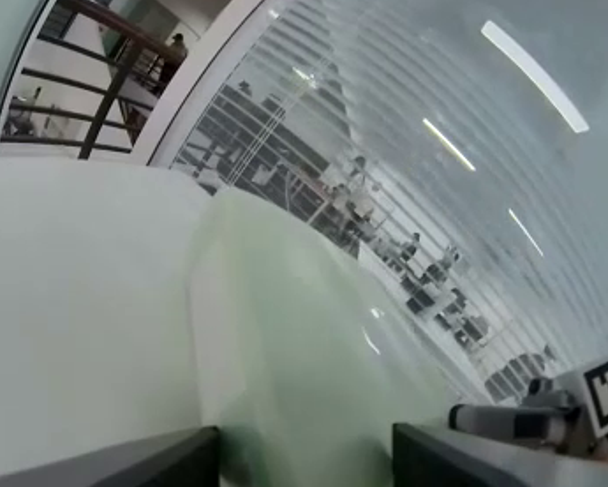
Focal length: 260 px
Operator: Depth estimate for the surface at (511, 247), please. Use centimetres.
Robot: 38.9
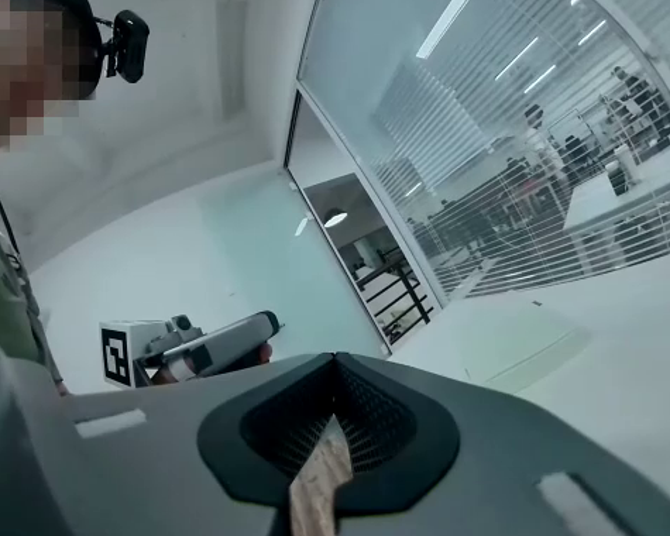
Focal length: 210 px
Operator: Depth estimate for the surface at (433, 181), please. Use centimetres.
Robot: 72.4
